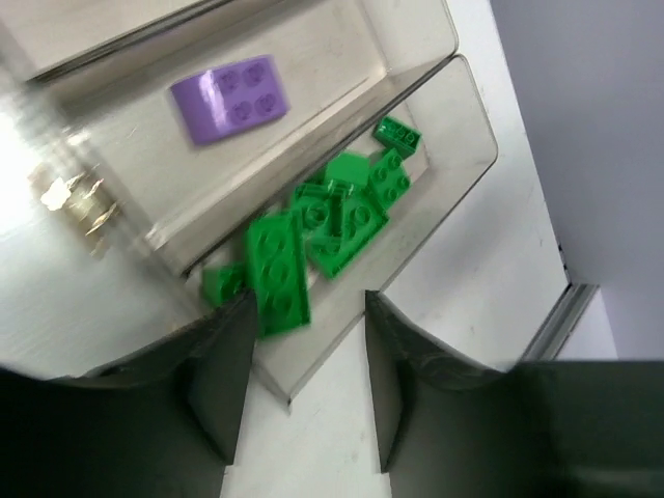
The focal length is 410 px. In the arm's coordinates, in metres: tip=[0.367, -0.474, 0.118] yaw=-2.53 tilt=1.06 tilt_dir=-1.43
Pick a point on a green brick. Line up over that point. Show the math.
Green brick: pixel (222, 282)
Spot straight below the gripper: (224, 286)
Error right in the picture ~ -0.002 m
Error up in the picture ~ 0.001 m
Picture right, in the arm's axes = (cos(yaw), sin(yaw)) = (cos(-2.53), sin(-2.53)) = (-0.819, -0.574)
Picture up, in the arm's axes = (-sin(yaw), cos(yaw)) = (0.574, -0.819)
Move = error right * picture right + error up * picture up = -0.002 * (-0.819, -0.574) + 0.001 * (0.574, -0.819) = (0.002, 0.000) m
New position = tip + move = (0.367, -0.474) + (0.002, 0.000) = (0.369, -0.474) m
Length of the move = sqrt(0.002**2 + 0.000**2) = 0.002 m
Already lined up (within 0.02 m)? 0.002 < 0.02, so yes
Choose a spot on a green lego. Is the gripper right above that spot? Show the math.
Green lego: pixel (275, 249)
Spot straight below the gripper: (224, 286)
Error right in the picture ~ 0.024 m
Error up in the picture ~ 0.019 m
Picture right, in the arm's axes = (cos(yaw), sin(yaw)) = (cos(-2.53), sin(-2.53)) = (-0.819, -0.574)
Picture up, in the arm's axes = (-sin(yaw), cos(yaw)) = (0.574, -0.819)
Move = error right * picture right + error up * picture up = 0.024 * (-0.819, -0.574) + 0.019 * (0.574, -0.819) = (-0.009, -0.029) m
New position = tip + move = (0.367, -0.474) + (-0.009, -0.029) = (0.358, -0.503) m
Length of the move = sqrt((-0.009)**2 + (-0.029)**2) = 0.030 m
Lined up (within 0.02 m)? 0.030 >= 0.02, so no
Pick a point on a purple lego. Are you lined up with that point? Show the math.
Purple lego: pixel (224, 101)
Spot straight below the gripper: (224, 286)
Error right in the picture ~ -0.001 m
Error up in the picture ~ 0.094 m
Picture right, in the arm's axes = (cos(yaw), sin(yaw)) = (cos(-2.53), sin(-2.53)) = (-0.819, -0.574)
Picture up, in the arm's axes = (-sin(yaw), cos(yaw)) = (0.574, -0.819)
Move = error right * picture right + error up * picture up = -0.001 * (-0.819, -0.574) + 0.094 * (0.574, -0.819) = (0.055, -0.076) m
New position = tip + move = (0.367, -0.474) + (0.055, -0.076) = (0.422, -0.550) m
Length of the move = sqrt(0.055**2 + (-0.076)**2) = 0.094 m
Lined up (within 0.02 m)? 0.094 >= 0.02, so no
